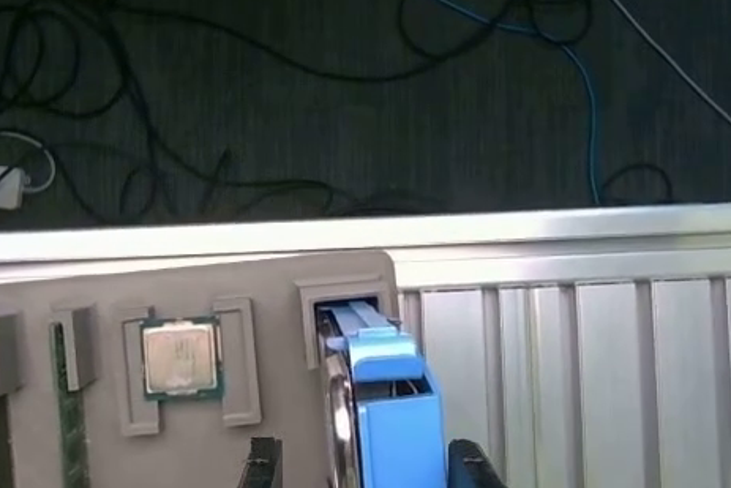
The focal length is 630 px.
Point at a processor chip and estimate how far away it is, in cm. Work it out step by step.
Location: (177, 346)
Opposite edges: (179, 319), (182, 394)
Size in pixels = sqrt((182 - 179)^2 + (394 - 319)^2) = 75 px
Physical size: about 3.5 cm
Depth = focal length * physical size / size in pixels = 630 * 3.5 / 75 = 29.4 cm
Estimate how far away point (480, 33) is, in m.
1.124
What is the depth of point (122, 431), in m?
0.286
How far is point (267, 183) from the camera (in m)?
1.108
